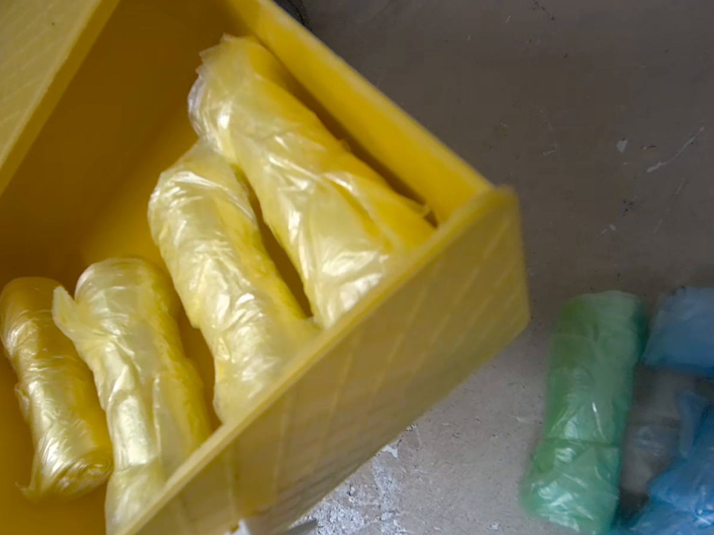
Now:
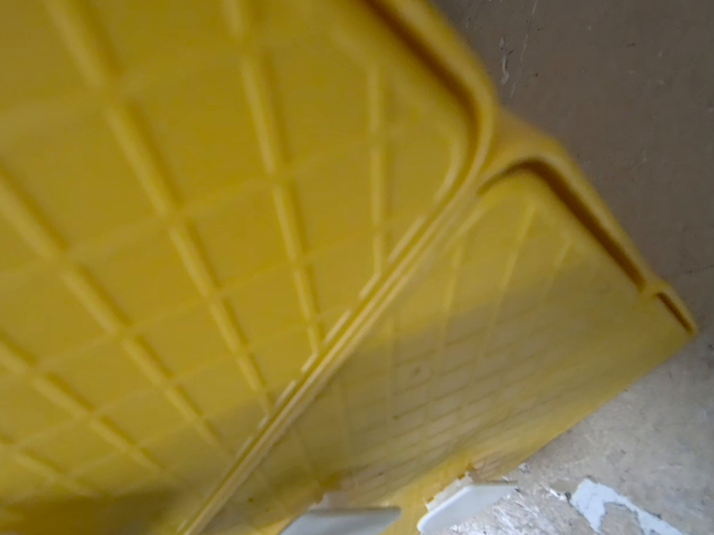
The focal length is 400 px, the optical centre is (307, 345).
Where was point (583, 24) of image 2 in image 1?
[399, 100]
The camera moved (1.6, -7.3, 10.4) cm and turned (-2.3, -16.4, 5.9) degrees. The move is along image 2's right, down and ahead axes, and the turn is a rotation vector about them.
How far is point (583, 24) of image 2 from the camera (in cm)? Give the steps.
Match in image 1: (399, 100)
Lens distortion: small, but non-square pixels can throw off triangulation
Depth by eye: about 18.2 cm
